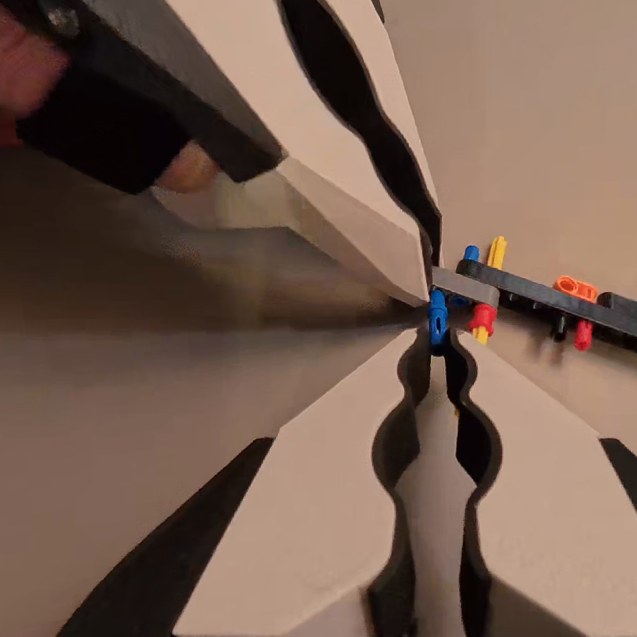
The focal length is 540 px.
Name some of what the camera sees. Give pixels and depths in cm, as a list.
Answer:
- grey beam (468, 291): 15.6 cm

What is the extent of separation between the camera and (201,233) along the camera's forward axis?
0.179m

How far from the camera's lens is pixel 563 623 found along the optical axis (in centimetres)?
5.5

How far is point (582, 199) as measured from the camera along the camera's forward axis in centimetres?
18.8

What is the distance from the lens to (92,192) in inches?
7.24

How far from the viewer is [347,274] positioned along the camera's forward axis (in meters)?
0.174

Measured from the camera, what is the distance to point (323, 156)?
4.77 inches

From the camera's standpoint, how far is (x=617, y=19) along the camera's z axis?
8.89 inches
